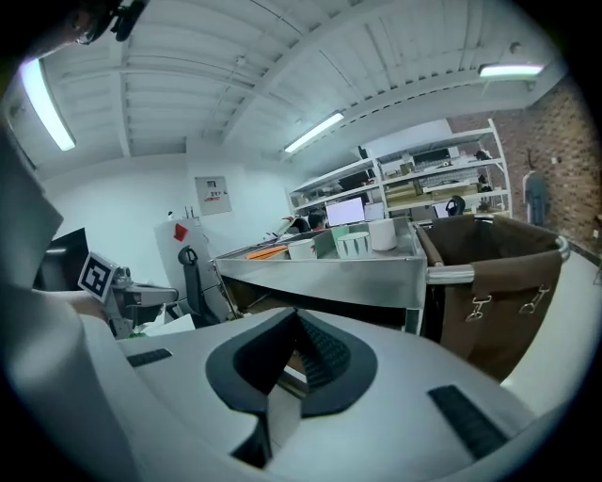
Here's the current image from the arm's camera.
Ranking point (x=176, y=196) and the white cup near (x=383, y=233) by distance from the camera, which comes out farther?
Point (x=176, y=196).
Give the depth of the mugs near (x=304, y=249) relative to the camera. Round it.
Around 37 cm.
Depth-wise, point (x=319, y=306) or point (x=349, y=204): which comes first?
Point (x=319, y=306).
Is point (x=174, y=316) or is point (x=340, y=196) the farther one from the camera?
Point (x=340, y=196).
Range to point (x=425, y=228)? Round it.
Around 42 cm.
Camera distance of point (x=198, y=191)? Round it.
Around 169 cm.
Please give distance of point (x=340, y=196) from the mugs near (x=304, y=249). Round it.
Around 231 cm.
